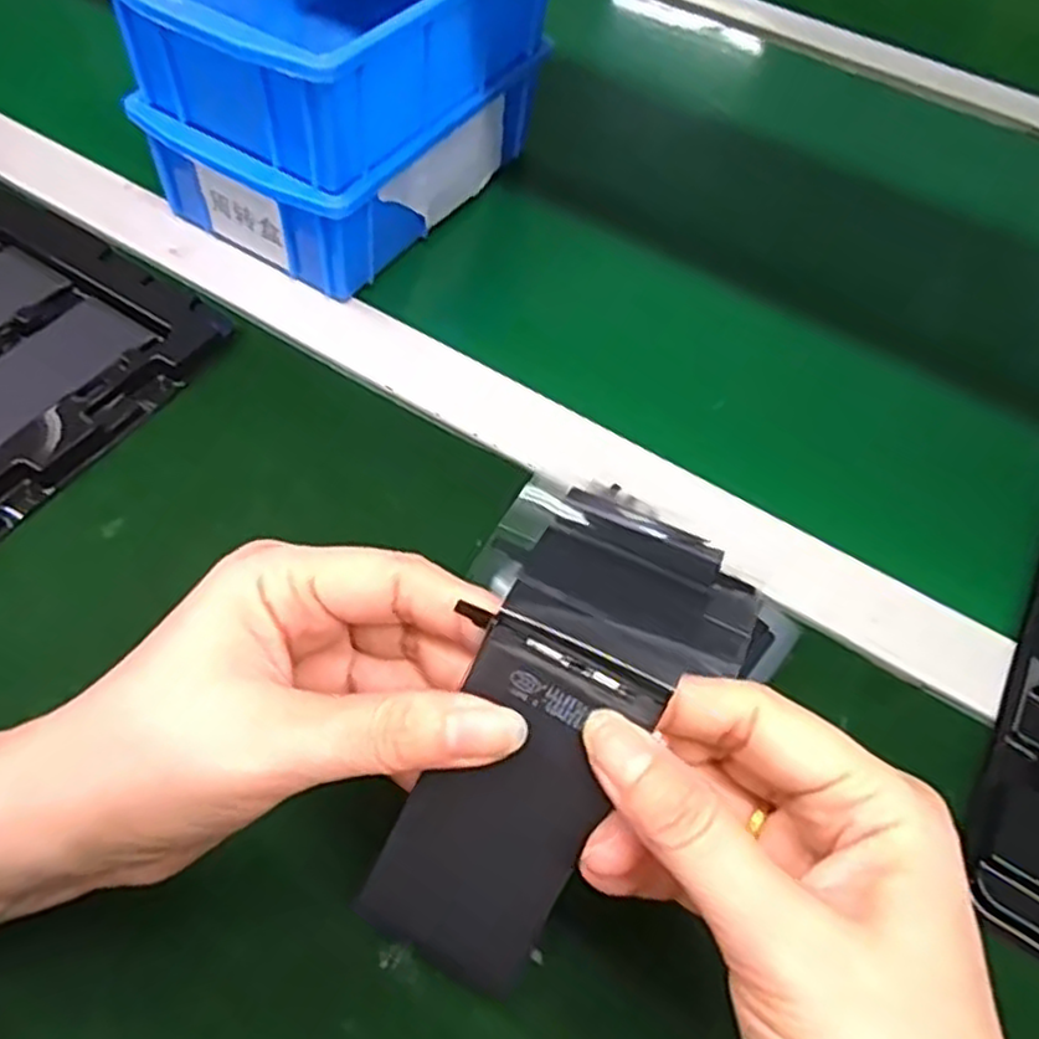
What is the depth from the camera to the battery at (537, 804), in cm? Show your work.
Edges: (582, 644), (426, 960)
Actual span across the line of sight ≈ 8.6 cm
Span in pixels = sqrt((582 - 426)^2 + (960 - 644)^2) = 352 px
Focal length ≈ 840 px
Distance = focal length * actual span / span in pixels = 840 * 8.6 / 352 = 20.5 cm
